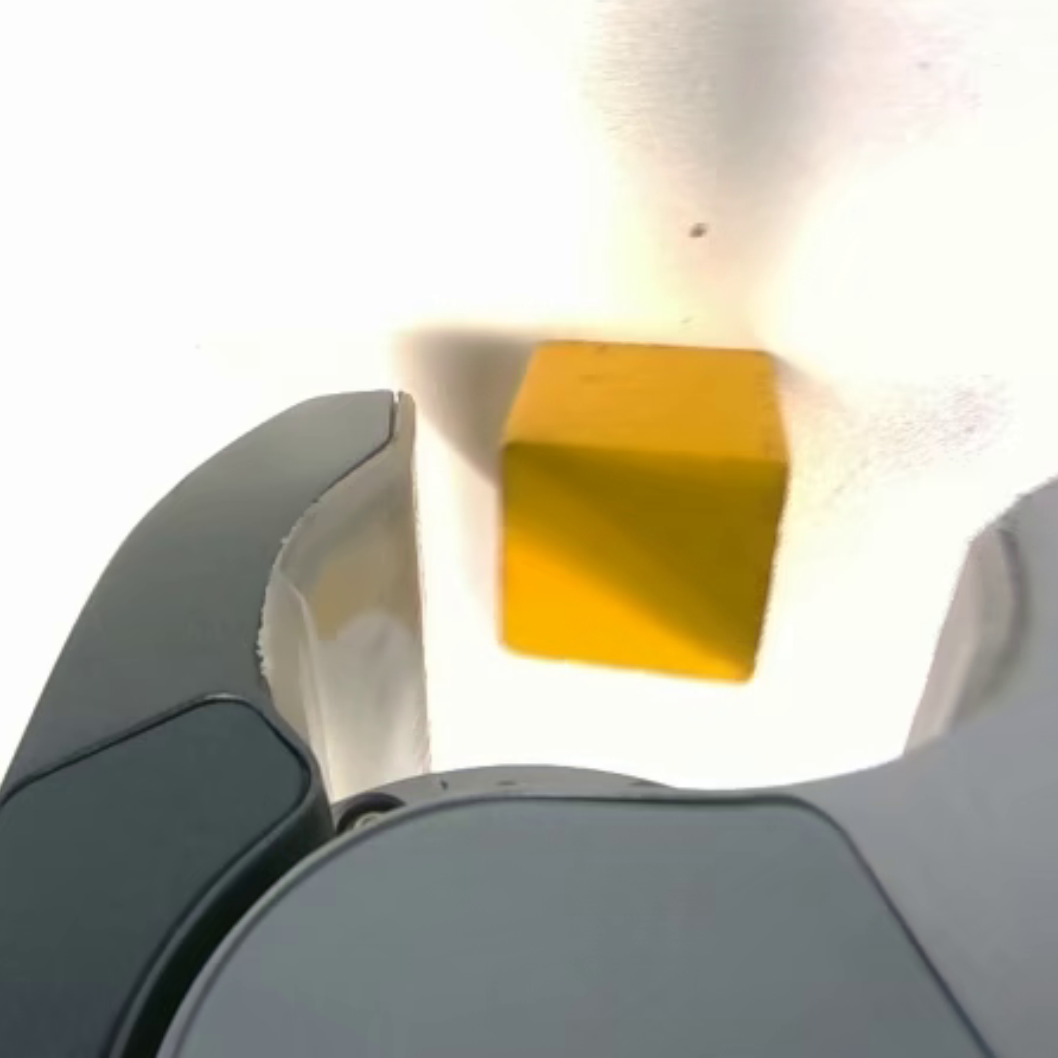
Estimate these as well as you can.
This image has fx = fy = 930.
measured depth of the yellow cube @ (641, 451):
12 centimetres.
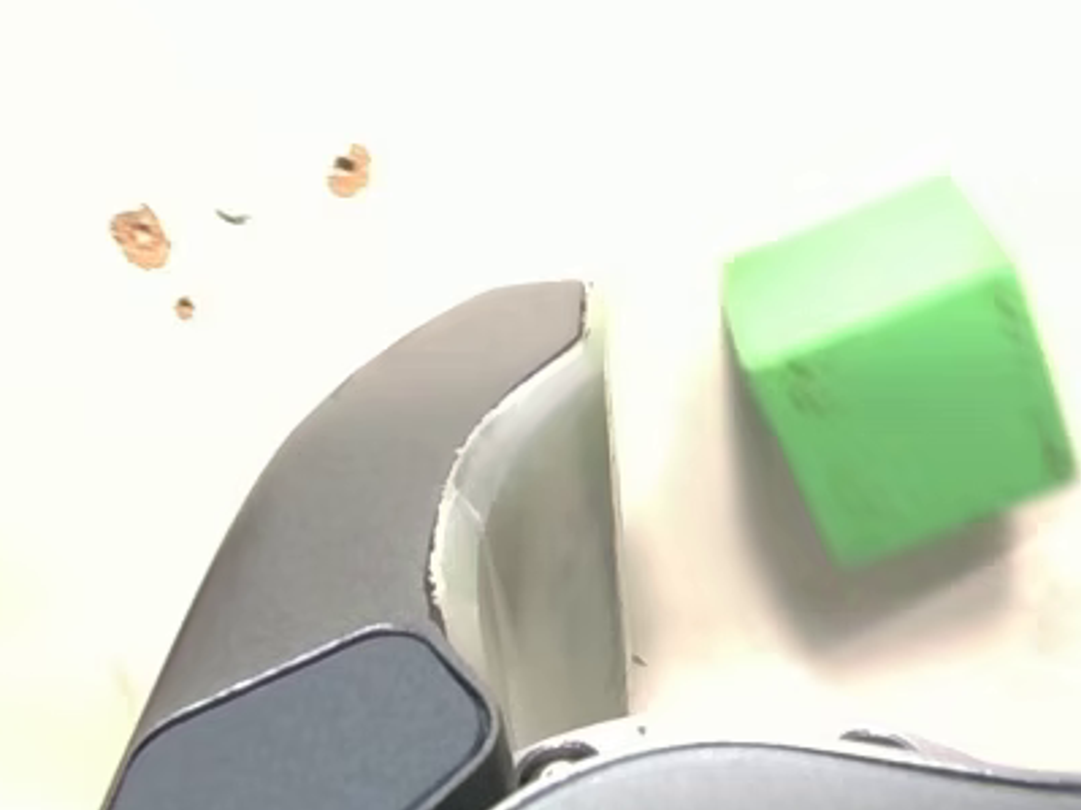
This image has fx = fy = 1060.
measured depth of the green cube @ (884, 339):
15 centimetres.
